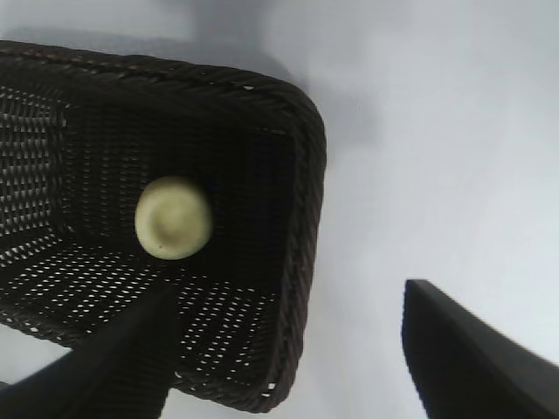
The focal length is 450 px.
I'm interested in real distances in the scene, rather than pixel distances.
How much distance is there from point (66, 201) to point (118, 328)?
1.068ft

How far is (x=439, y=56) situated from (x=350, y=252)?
0.144 m

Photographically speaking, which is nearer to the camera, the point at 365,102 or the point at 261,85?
the point at 261,85

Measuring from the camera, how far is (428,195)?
30.0 centimetres

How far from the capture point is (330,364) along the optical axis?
33.0 cm

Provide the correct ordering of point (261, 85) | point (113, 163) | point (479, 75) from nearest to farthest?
point (261, 85) → point (479, 75) → point (113, 163)

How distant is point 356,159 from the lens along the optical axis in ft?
1.025

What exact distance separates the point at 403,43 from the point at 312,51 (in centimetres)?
6.2

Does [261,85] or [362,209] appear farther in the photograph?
[362,209]

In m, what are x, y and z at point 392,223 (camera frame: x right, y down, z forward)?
(0.076, 0.017, 0.308)

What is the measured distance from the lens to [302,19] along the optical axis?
31.8 cm

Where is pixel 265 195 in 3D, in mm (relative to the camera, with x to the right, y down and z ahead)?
(-13, -3, 328)

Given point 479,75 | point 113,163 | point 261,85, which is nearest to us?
point 261,85

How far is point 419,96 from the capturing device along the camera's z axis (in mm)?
298

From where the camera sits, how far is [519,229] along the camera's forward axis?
28.5 centimetres

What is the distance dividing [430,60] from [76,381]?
0.929 feet

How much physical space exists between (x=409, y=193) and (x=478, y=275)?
69 mm

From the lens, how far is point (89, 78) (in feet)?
0.837

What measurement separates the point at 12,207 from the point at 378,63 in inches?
11.81

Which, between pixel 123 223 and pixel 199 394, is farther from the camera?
pixel 123 223

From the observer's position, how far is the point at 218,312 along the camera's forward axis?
317 mm

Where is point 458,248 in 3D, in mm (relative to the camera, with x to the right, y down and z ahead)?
(116, 32, 297)

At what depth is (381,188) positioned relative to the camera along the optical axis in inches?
12.16
